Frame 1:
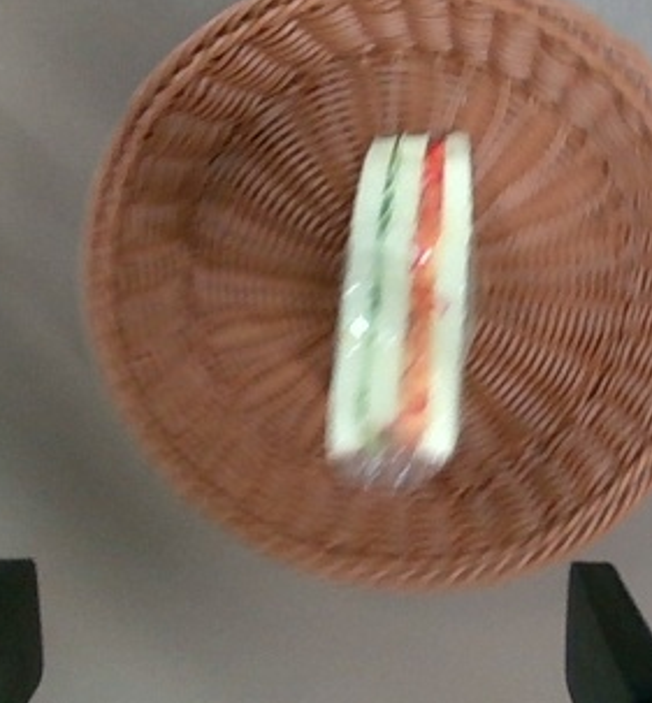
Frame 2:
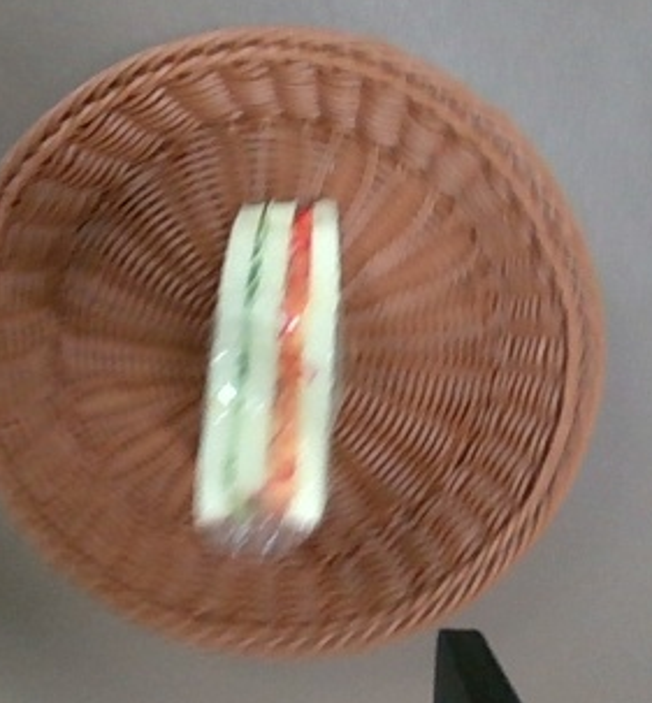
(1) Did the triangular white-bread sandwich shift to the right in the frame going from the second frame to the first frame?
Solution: yes
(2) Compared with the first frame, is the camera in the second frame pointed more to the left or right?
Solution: right
